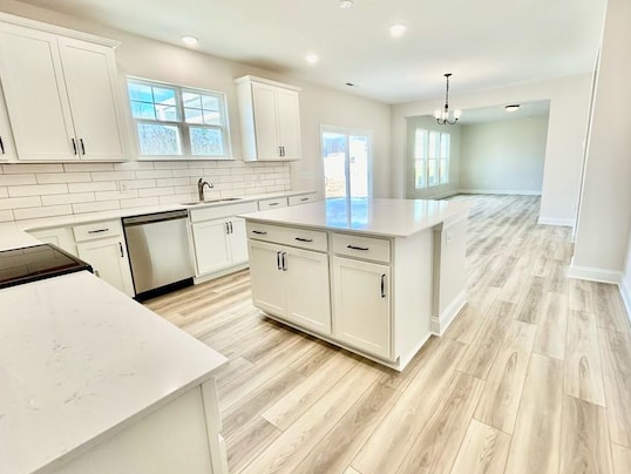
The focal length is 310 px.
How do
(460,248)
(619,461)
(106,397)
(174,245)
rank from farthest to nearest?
(174,245)
(460,248)
(619,461)
(106,397)

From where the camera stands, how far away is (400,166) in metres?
7.37

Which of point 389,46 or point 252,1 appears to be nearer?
point 252,1

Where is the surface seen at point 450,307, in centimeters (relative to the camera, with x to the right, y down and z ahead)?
(109, 56, 240)

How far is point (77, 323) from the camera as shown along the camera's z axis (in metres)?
0.88

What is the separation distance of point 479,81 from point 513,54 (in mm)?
1362

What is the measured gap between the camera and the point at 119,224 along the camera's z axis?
9.43 feet

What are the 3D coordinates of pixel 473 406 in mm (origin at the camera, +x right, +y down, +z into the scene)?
(835, 887, 1586)

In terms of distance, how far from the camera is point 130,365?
2.23 feet

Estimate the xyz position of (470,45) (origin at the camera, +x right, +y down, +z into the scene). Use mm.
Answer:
(1897, -2336, 3522)

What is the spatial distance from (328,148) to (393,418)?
5005 mm

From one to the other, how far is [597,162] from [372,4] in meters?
2.57

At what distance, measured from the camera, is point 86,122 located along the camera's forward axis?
9.12 feet

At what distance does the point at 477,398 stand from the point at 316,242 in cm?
128

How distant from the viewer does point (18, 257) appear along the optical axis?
1557mm

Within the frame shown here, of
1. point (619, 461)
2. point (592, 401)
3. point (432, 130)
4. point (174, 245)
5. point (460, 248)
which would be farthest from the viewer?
point (432, 130)

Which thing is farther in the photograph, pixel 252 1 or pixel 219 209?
pixel 219 209

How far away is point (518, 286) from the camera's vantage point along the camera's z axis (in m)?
2.96

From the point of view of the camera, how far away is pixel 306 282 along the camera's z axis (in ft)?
7.10

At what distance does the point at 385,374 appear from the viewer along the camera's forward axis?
1.88 m

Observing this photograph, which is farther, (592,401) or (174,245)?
(174,245)

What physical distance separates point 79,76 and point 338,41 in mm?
2538

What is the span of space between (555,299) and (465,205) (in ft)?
4.19
